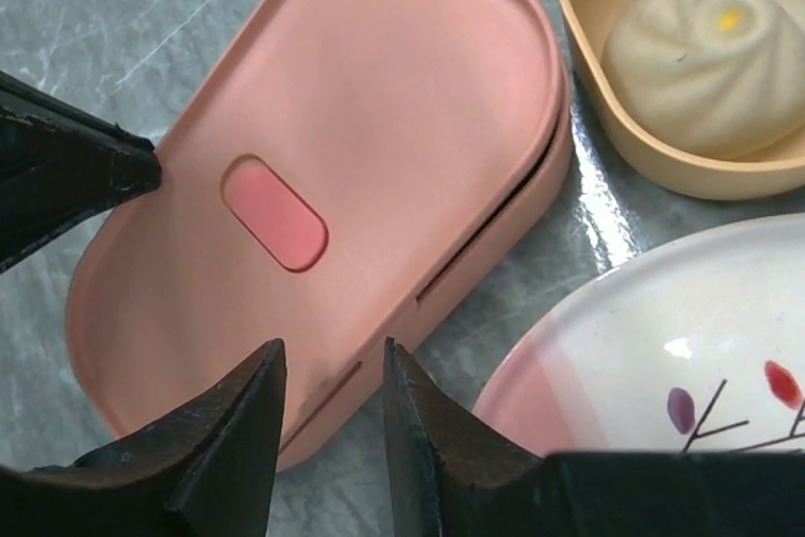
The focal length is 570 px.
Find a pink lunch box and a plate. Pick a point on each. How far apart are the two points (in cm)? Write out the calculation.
Pink lunch box: at (356, 185), depth ≈ 17.1 cm
Plate: at (660, 359), depth ≈ 17.0 cm
Offset in the image plane ≈ 10.5 cm
Depth offset = 17.1 − 17.0 = 0.1 cm
Total distance = √(offset in the image plane² + depth offset²) = √(10.5² + 0.1²) = 10.5 cm
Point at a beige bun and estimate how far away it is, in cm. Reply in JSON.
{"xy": [718, 32], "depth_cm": 14.4}
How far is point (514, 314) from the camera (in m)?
0.197
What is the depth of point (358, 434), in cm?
21.5
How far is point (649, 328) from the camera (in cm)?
17.2
